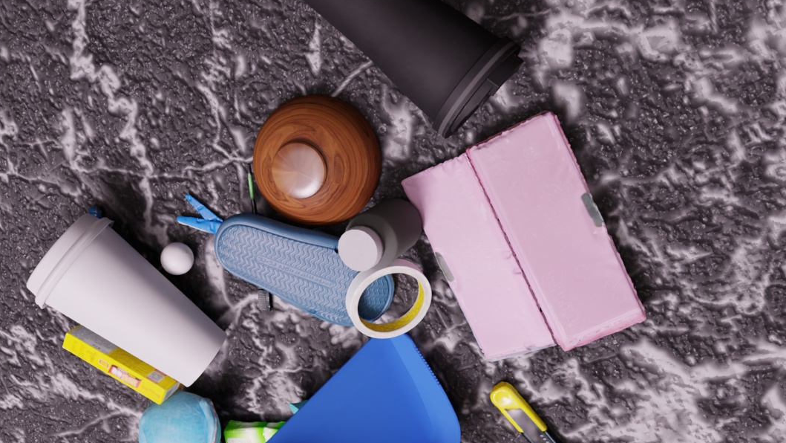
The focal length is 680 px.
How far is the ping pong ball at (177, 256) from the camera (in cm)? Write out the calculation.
Edge pixels: (160, 258), (194, 258)
Real size parallel to the image plane ≈ 4.2 cm
Apparent size = 194 - 160 = 34 px
Depth = focal length × real size / apparent size = 680 × 4.2 / 34 = 84.0 cm
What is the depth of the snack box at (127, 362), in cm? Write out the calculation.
Edge pixels: (66, 333), (171, 394)
Real size parallel to the image plane ≈ 15.9 cm
Apparent size = √((171 - 66)² + (394 - 333)²) = 121 px
Depth = focal length × real size / apparent size = 680 × 15.9 / 121 = 89.4 cm
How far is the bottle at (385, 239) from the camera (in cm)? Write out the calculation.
Edge pixels: (343, 263), (417, 209)
Real size parallel to the image plane ≈ 9.5 cm
Apparent size = √((417 - 343)² + (263 - 209)²) = 92 px
Depth = focal length × real size / apparent size = 680 × 9.5 / 92 = 70.2 cm
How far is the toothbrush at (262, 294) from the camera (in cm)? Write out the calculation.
Edge pixels: (252, 174), (265, 312)
Real size parallel to the image plane ≈ 16.1 cm
Apparent size = √((265 - 252)² + (312 - 174)²) = 139 px
Depth = focal length × real size / apparent size = 680 × 16.1 / 139 = 78.8 cm
